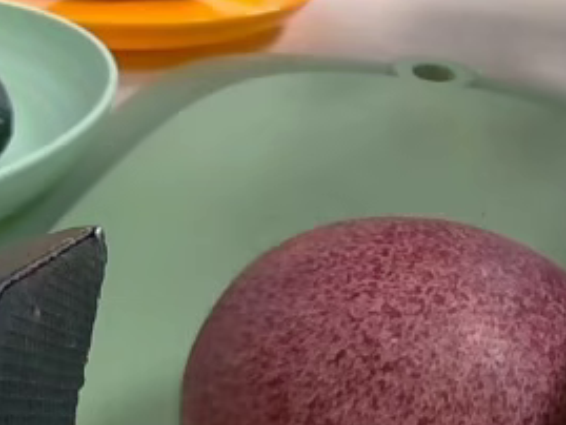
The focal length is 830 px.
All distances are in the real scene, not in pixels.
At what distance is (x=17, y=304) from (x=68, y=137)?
138mm

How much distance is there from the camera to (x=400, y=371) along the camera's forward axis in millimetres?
100

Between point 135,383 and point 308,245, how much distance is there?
63 mm

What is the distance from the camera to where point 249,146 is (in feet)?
0.870

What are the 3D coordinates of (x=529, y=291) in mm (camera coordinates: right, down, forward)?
(33, 11, 109)

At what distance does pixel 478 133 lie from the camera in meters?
0.287

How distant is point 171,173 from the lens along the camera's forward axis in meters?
0.245

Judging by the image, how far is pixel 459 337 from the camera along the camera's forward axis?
0.101m

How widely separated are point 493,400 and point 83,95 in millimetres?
189

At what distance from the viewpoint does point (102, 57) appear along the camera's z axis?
260mm

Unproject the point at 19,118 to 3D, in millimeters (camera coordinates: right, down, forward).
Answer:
(-81, -29, 259)

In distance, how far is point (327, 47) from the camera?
1.200 feet

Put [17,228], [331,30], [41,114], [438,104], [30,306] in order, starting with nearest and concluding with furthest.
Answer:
[30,306]
[17,228]
[41,114]
[438,104]
[331,30]

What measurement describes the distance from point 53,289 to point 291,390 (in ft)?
0.109

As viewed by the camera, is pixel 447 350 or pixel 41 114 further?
pixel 41 114

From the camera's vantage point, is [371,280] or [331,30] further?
[331,30]

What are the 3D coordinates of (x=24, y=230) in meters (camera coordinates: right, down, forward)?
(-0.064, 0.004, 0.210)

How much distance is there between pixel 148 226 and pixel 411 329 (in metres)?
0.127

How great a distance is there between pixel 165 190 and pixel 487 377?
0.493 feet

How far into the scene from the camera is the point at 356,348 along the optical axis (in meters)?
0.102

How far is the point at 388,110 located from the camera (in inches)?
11.85

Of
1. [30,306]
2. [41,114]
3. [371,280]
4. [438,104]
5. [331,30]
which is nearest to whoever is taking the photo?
[30,306]

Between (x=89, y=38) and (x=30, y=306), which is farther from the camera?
(x=89, y=38)
